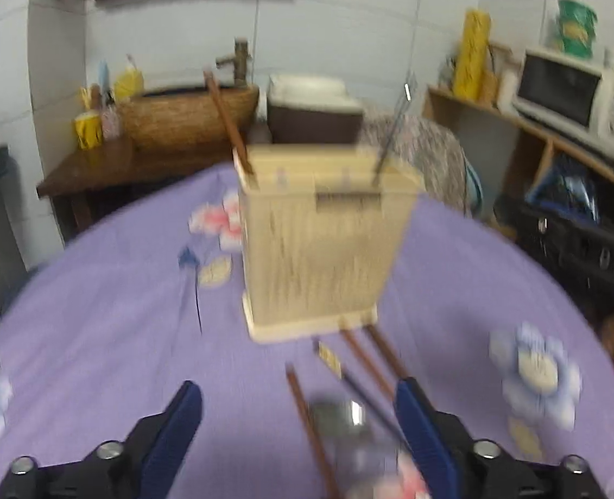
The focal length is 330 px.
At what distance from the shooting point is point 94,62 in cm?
83.7

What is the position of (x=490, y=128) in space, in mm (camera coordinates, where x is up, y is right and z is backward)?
(499, 718, -1115)

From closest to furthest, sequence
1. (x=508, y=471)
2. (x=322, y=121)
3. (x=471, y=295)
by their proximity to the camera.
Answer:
(x=508, y=471)
(x=471, y=295)
(x=322, y=121)

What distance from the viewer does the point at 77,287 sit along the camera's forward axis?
1.067 ft

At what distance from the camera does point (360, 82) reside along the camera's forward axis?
45.02 inches

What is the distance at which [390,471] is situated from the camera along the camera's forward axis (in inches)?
7.94

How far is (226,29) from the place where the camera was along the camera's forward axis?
92.2 cm

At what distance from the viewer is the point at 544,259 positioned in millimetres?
692

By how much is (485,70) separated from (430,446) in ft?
4.338

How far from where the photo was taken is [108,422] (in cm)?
20.4

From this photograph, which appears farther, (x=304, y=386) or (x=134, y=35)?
(x=134, y=35)

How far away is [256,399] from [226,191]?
0.375m

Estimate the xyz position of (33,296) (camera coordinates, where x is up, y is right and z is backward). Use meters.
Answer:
(-0.043, -0.331, -0.299)

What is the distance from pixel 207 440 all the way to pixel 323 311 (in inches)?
6.06

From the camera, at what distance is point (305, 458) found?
0.681 ft

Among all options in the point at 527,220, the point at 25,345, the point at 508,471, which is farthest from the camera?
the point at 25,345

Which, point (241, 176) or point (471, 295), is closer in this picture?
point (241, 176)

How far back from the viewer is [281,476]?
0.635 feet

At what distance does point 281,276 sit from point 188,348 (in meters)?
0.112

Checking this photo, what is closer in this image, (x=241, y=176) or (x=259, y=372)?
(x=241, y=176)

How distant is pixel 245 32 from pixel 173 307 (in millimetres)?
1023

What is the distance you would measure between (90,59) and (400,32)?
1.112m

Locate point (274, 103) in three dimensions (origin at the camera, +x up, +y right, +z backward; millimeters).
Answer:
(336, -70, -708)
